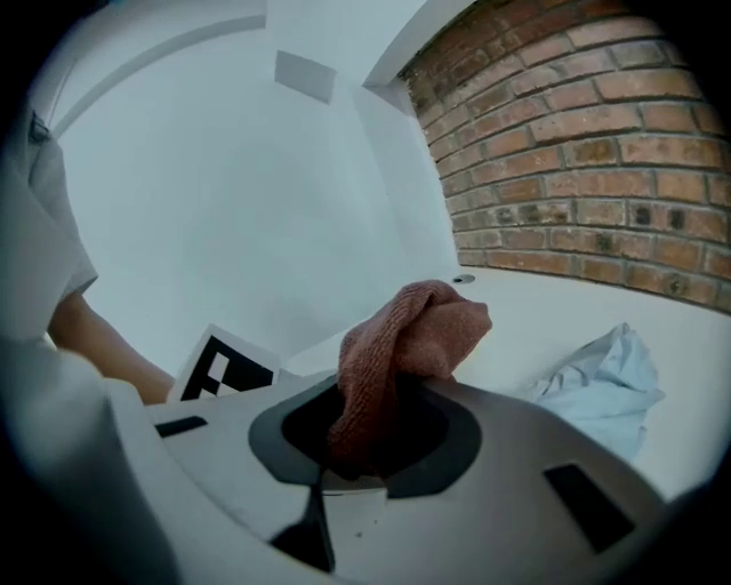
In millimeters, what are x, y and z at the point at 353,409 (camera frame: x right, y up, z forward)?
(-6, -57, 71)

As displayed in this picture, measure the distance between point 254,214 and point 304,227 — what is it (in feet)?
0.521

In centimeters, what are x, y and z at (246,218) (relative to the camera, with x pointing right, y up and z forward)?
(-35.4, 20.1, 43.1)

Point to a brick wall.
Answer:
(595,147)

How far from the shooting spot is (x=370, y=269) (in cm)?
48.9

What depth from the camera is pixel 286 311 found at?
0.486 meters

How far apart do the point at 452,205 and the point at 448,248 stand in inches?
5.79

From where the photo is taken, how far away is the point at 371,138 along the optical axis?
420 millimetres

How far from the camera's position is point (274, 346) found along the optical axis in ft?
1.647

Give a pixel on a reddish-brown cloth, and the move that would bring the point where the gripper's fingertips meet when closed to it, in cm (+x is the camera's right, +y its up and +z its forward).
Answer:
(401, 343), offset (2.5, 2.4, -1.9)

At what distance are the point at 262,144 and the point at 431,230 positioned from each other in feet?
2.000

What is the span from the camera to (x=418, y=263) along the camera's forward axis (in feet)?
1.749

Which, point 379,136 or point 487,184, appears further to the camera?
point 379,136

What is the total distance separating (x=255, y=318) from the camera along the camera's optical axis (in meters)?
0.475

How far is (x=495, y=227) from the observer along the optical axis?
0.406 metres

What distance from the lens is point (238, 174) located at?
39.9 cm

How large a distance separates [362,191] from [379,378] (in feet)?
1.604

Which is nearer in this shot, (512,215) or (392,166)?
(512,215)
